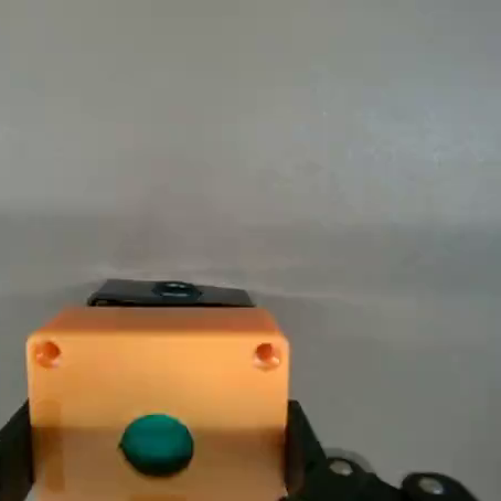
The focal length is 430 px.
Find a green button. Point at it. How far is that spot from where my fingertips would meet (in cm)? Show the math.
Where the fingertips would meet: pixel (165, 409), depth ≈ 15.6 cm
Green button: pixel (156, 445), depth ≈ 12.6 cm
Forward = object depth - fingertip depth = 12.6 - 15.6 = -3.0 cm
Right of the fingertips ≈ -0.1 cm
Down from the fingertips ≈ 0.1 cm
Straight-line distance = sqrt(forward^2 + right^2 + down^2) = sqrt((-3.0)^2 + (-0.1)^2 + 0.1^2) = 3.0 cm
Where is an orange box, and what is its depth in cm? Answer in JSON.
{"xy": [99, 386], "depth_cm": 12.4}
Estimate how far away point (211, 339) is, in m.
0.123
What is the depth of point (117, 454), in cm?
12.6
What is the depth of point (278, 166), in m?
0.191
